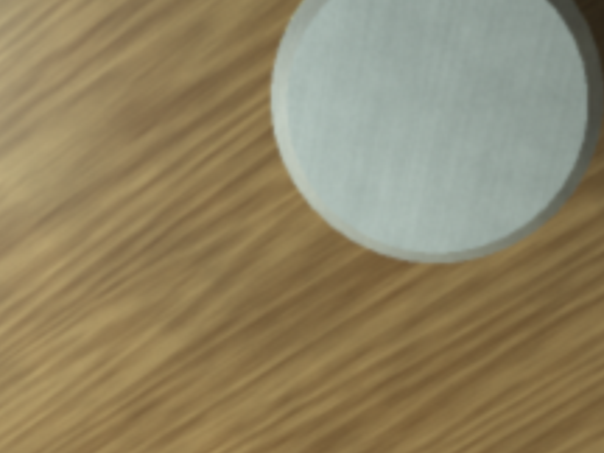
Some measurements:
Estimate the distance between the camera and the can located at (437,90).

229 millimeters

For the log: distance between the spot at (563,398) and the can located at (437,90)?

178 millimeters

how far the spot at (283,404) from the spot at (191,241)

69 millimeters

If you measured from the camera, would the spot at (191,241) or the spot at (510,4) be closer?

the spot at (510,4)

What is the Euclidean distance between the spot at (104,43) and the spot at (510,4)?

166 millimeters

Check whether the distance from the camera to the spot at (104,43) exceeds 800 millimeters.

no

